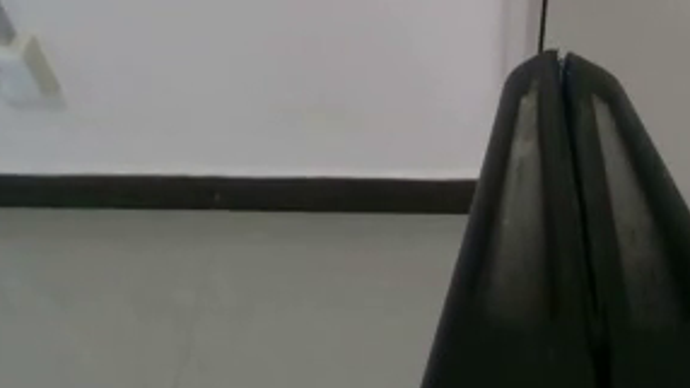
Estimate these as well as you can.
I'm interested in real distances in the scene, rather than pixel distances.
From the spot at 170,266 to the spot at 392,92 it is 38 centimeters.
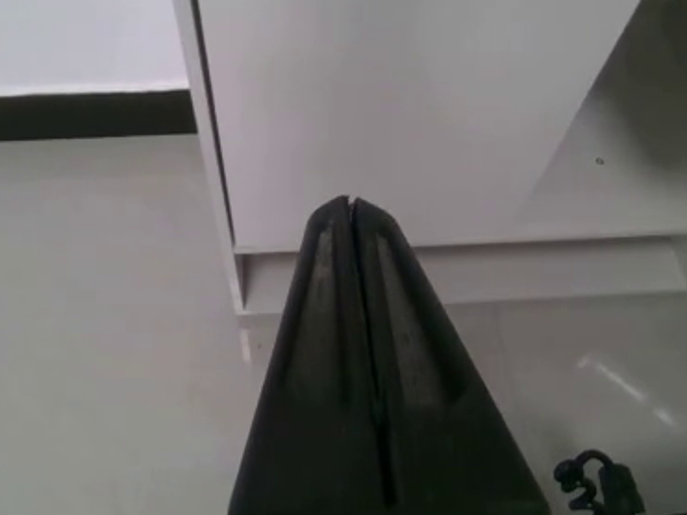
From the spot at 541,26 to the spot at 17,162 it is 62 centimeters.
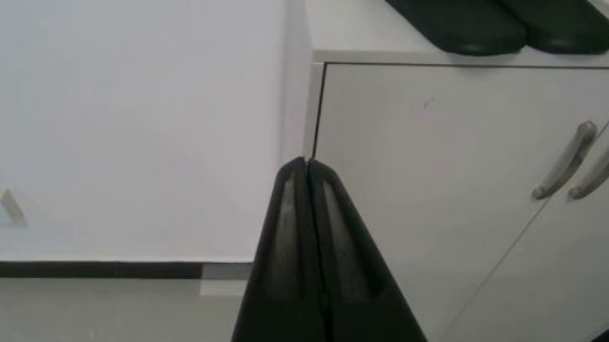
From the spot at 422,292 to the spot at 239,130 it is 37 centimeters.
